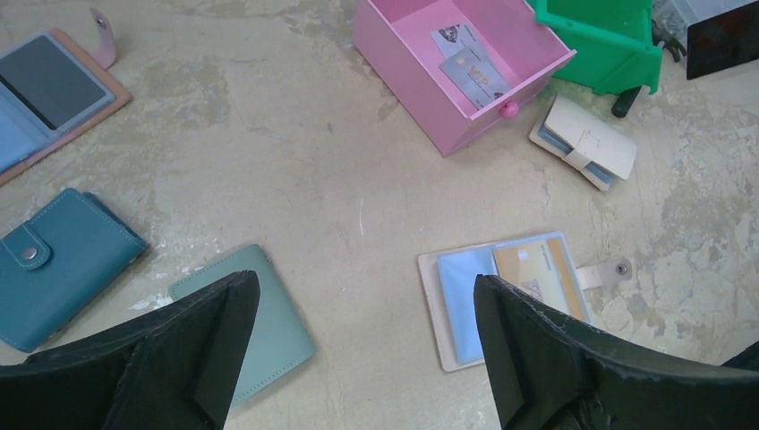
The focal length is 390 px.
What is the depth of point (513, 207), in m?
0.402
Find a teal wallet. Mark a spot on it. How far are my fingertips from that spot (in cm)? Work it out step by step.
Where the fingertips would meet: pixel (365, 280), depth ≈ 14.8 cm
Teal wallet: pixel (70, 250), depth ≈ 29.2 cm
Forward = object depth − fingertip depth = 29.2 − 14.8 = 14.4 cm
Right of the fingertips ≈ -23.3 cm
Down from the fingertips ≈ 0.1 cm
Distance = √(forward² + right² + down²) = √(14.4² + (-23.3)² + 0.1²) = 27.4 cm
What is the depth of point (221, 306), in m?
0.113
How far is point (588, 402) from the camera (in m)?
0.068
